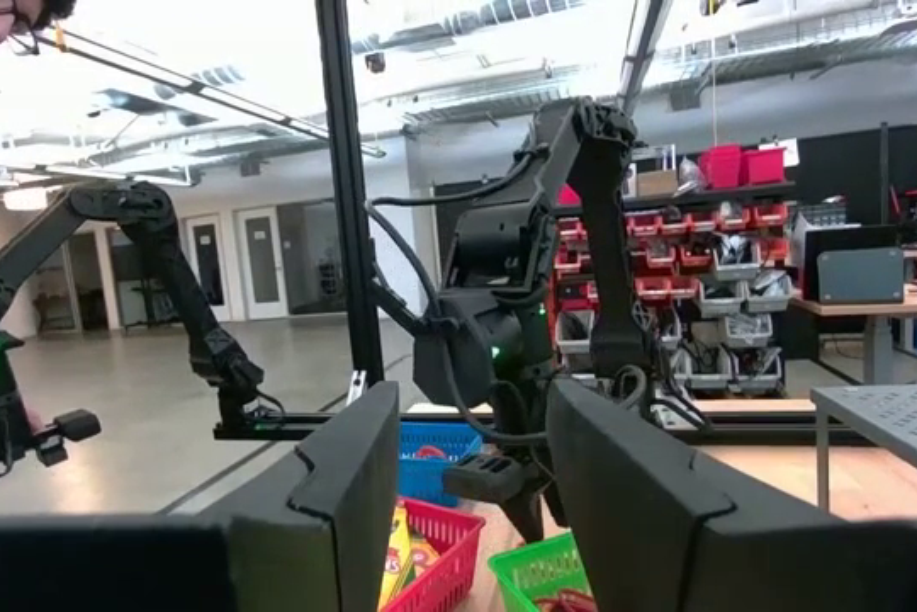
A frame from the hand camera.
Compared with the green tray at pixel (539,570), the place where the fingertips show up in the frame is higher.
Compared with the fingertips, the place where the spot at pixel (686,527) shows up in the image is lower.
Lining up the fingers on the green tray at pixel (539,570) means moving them 7 cm right and 26 cm down.
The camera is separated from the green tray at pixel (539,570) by 39 cm.
